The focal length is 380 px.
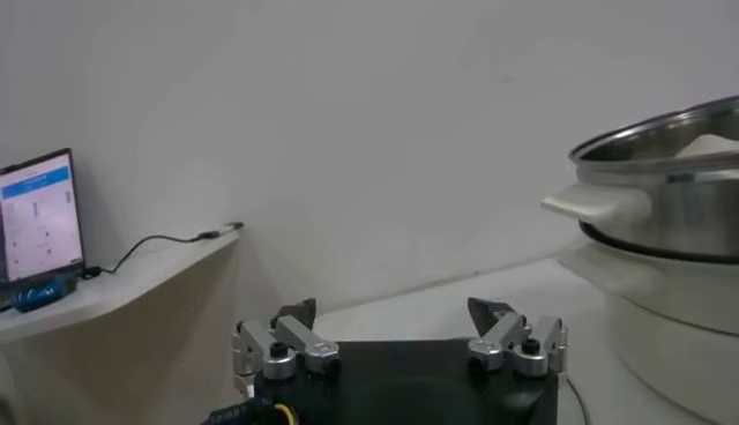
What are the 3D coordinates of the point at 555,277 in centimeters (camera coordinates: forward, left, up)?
(60.4, -29.3, -9.8)

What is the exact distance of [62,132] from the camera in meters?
0.74

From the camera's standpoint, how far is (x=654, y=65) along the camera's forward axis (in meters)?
0.60

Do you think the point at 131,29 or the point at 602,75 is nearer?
the point at 602,75

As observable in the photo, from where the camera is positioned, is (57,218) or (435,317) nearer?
(435,317)

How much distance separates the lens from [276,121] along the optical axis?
27.03 inches

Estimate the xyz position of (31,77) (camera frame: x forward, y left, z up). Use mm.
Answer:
(720, 653, 264)

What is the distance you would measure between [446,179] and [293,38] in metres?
0.36

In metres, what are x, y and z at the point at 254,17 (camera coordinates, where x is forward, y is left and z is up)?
(0.653, 0.205, 0.343)

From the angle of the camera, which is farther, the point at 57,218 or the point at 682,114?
the point at 57,218

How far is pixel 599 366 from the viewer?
1.288 ft

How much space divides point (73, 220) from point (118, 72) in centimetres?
29.0

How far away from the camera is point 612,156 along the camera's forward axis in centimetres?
42.1

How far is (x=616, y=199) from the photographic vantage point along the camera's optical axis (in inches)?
10.94

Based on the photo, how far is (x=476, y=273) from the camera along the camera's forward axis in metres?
0.71

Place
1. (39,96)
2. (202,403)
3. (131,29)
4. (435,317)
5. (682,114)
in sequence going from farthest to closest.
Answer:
(202,403) > (39,96) > (131,29) > (435,317) > (682,114)

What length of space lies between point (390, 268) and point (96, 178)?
61.2 centimetres

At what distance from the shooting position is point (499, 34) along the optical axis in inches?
24.36

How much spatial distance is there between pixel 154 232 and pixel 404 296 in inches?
20.37

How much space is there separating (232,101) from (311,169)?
18.8 centimetres

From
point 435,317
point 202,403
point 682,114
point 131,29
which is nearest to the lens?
point 682,114

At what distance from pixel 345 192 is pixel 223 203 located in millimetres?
241

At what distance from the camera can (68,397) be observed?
2.861 feet
